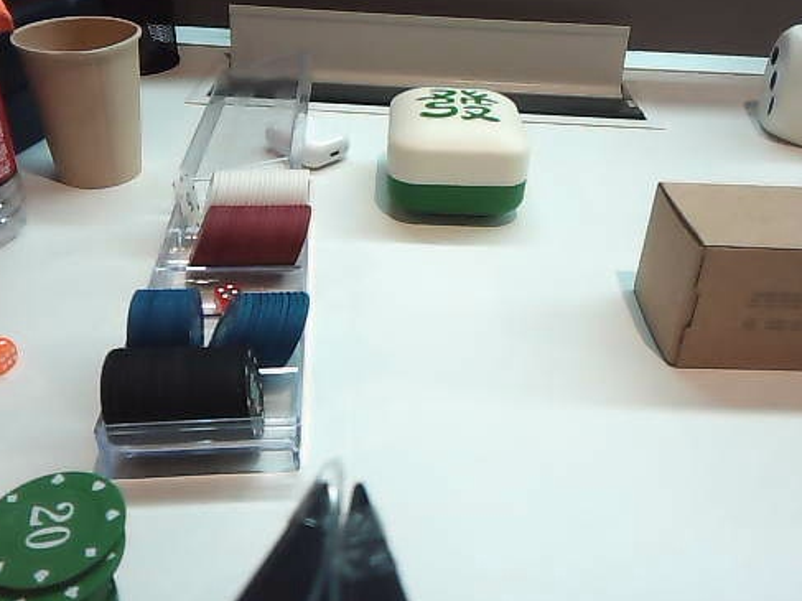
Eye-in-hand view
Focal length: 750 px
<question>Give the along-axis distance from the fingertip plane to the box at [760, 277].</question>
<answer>214 mm.</answer>
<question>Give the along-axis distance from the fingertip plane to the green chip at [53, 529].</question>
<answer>69 mm.</answer>
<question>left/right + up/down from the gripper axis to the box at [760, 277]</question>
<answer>Right by 162 mm / down by 106 mm.</answer>
